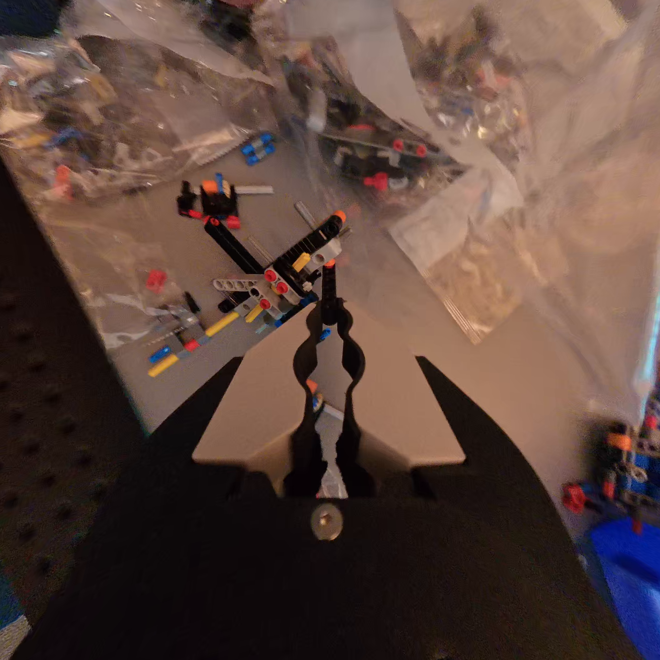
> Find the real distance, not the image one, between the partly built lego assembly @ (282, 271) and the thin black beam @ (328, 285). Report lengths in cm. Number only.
2.4
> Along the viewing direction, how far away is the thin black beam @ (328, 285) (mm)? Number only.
143
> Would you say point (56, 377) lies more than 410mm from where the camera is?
no
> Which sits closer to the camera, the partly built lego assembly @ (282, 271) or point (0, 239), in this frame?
partly built lego assembly @ (282, 271)
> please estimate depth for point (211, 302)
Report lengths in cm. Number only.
20.0
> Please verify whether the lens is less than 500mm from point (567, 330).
yes
